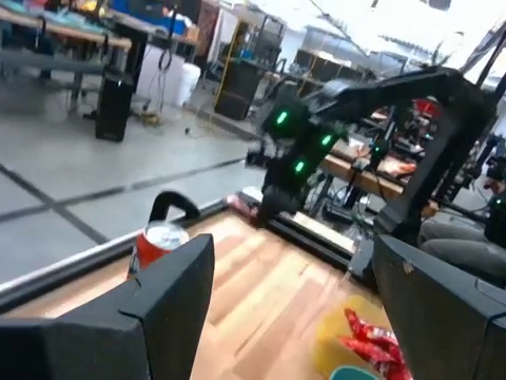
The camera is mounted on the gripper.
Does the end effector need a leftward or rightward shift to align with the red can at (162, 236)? left
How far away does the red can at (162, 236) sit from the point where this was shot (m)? 0.411 m
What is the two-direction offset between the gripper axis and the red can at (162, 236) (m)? left by 0.136 m, down by 0.135 m
